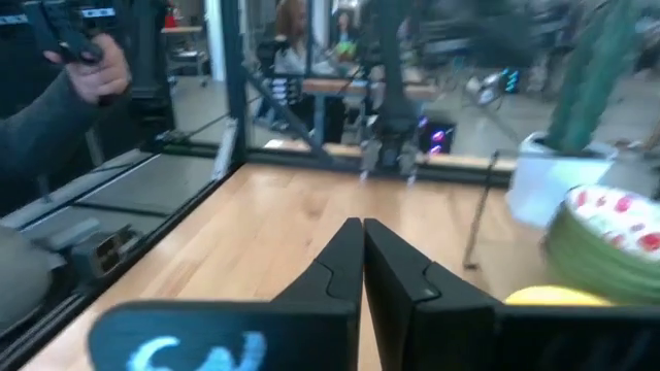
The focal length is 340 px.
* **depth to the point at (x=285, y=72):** 85.5 in
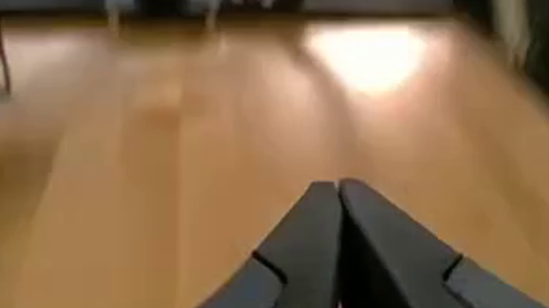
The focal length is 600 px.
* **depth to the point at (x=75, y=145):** 18.7 in
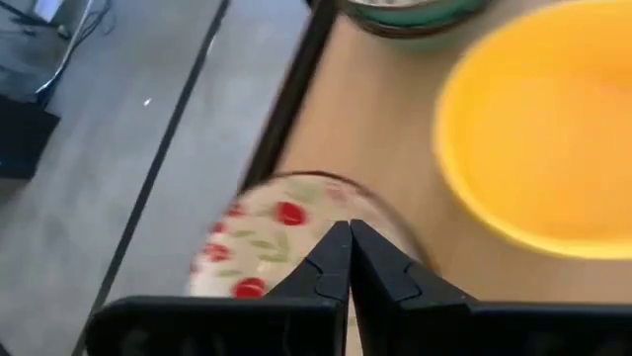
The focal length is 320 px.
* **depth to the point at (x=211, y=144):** 51.1 in
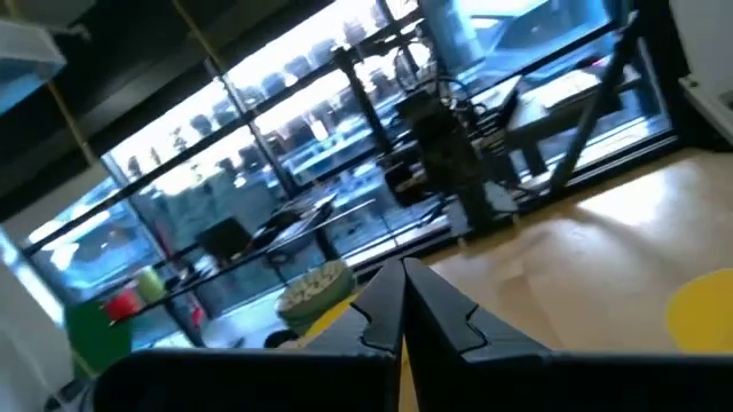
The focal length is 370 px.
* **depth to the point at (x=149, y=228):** 146.2 in
